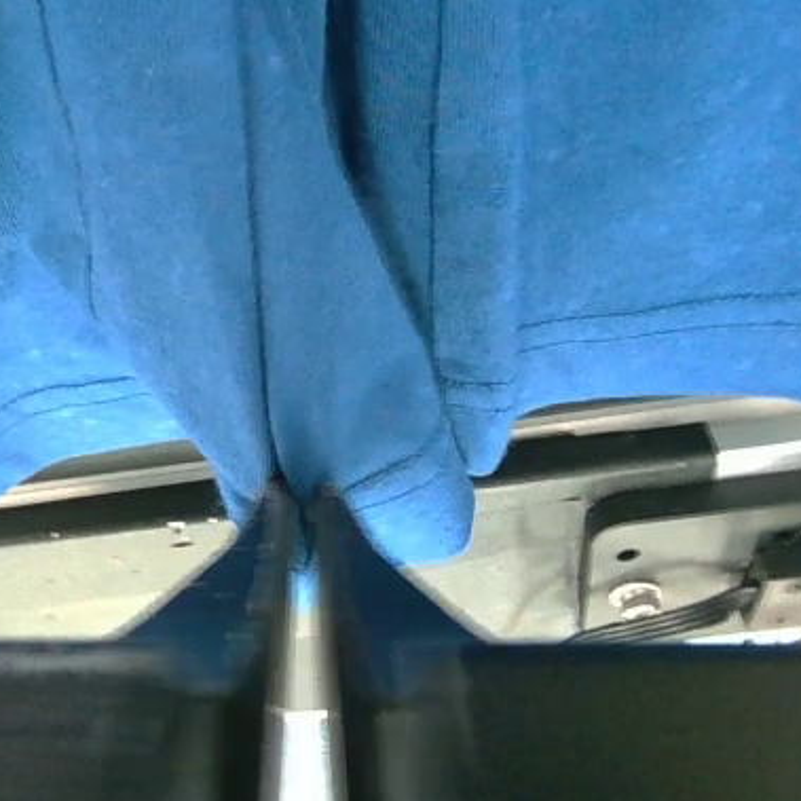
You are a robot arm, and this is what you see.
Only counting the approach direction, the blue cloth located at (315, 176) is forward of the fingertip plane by 0.024 m.
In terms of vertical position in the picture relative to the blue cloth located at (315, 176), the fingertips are further down.
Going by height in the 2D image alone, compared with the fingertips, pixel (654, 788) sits lower.
